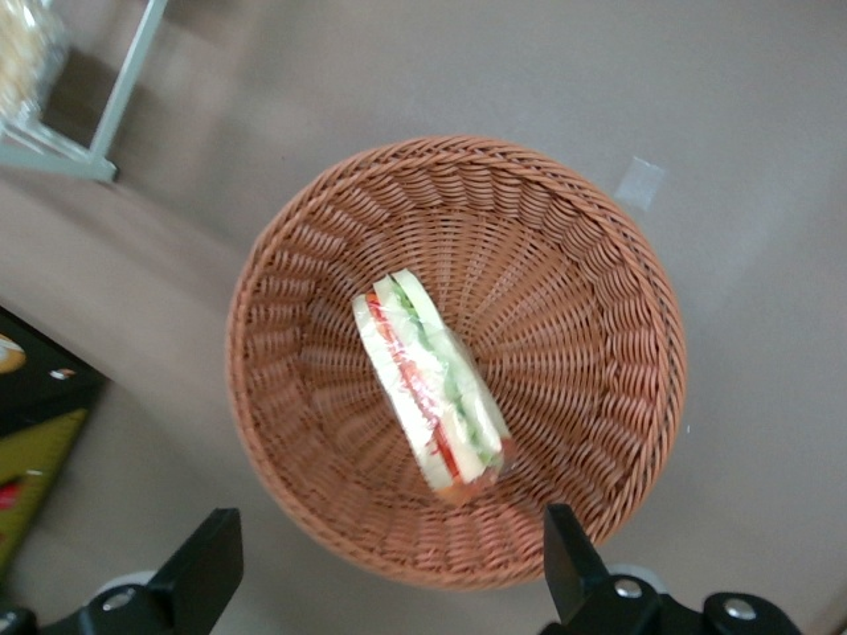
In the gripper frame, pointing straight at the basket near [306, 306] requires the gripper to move up.
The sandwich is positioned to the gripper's right.
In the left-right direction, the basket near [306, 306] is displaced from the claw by 3.0 inches to the left.
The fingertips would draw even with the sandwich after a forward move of 4.8 inches.
